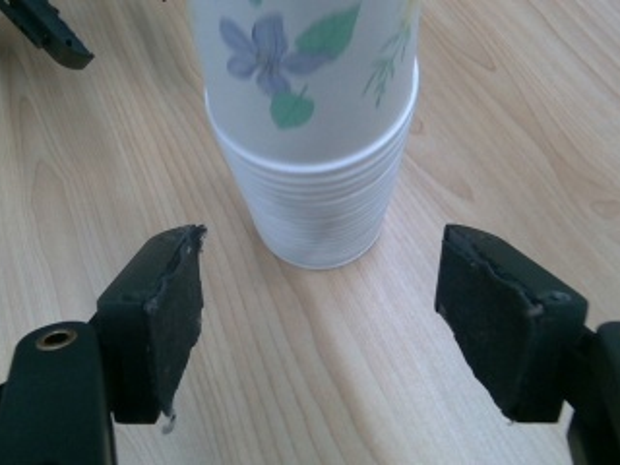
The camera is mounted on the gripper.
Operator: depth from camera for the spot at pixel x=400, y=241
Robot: Approx. 23.1 cm.
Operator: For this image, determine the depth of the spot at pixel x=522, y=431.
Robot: Approx. 19.5 cm.
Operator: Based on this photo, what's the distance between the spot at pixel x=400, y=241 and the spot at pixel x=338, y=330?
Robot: Approx. 5.9 cm.
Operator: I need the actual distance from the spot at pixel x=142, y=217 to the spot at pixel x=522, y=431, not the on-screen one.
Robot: Approx. 22.5 cm.
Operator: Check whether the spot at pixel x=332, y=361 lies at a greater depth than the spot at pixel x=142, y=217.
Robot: No.
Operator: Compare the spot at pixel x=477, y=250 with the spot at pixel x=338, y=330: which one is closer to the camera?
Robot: The spot at pixel x=477, y=250.
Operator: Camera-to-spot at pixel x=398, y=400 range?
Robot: Approx. 20.2 cm.
